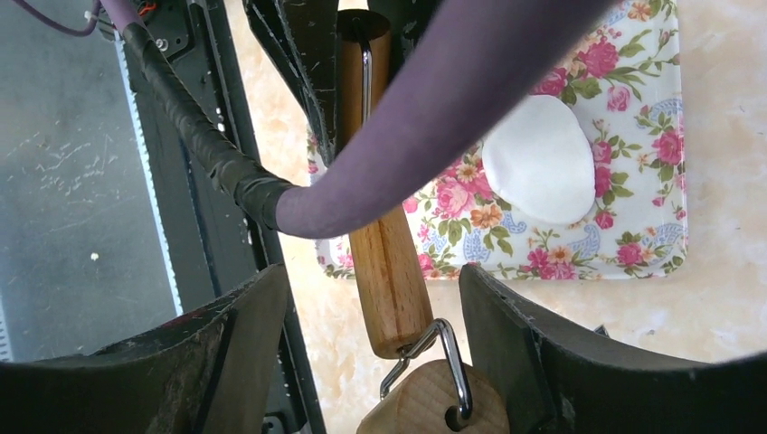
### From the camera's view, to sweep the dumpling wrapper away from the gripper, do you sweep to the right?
yes

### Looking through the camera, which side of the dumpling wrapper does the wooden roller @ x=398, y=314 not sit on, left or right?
right

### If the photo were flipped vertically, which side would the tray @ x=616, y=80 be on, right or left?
right

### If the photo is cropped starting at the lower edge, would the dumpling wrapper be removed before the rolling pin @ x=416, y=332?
no

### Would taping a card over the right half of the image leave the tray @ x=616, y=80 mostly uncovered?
no

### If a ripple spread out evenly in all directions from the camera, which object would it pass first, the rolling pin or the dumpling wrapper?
the rolling pin

